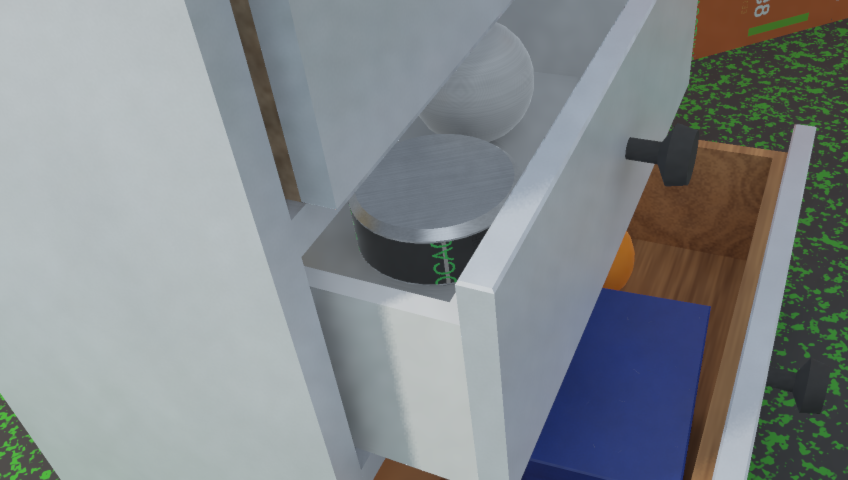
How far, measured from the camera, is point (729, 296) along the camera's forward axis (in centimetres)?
52.5

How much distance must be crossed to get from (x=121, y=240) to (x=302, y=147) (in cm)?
7.3

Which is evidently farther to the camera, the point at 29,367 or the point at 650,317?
the point at 650,317

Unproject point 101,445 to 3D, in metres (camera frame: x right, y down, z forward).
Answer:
(-0.151, 0.096, 0.378)

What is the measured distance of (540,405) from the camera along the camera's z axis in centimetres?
30.5

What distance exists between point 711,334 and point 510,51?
219 mm

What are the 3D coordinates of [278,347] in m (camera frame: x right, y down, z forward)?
(-0.045, 0.033, 0.252)

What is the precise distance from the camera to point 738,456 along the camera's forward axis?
0.32m

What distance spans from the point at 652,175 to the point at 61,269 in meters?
0.38

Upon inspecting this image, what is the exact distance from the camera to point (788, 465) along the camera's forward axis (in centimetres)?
44.7

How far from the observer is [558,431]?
356mm

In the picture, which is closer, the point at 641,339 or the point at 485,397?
the point at 485,397

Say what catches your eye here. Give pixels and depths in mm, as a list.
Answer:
- ball [485, 90]: 422 mm

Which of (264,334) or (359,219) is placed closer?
(264,334)

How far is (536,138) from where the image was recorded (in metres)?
0.47

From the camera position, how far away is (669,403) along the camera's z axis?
361 millimetres

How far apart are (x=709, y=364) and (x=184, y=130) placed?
0.38 meters

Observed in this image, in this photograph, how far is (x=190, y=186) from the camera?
8.62 inches
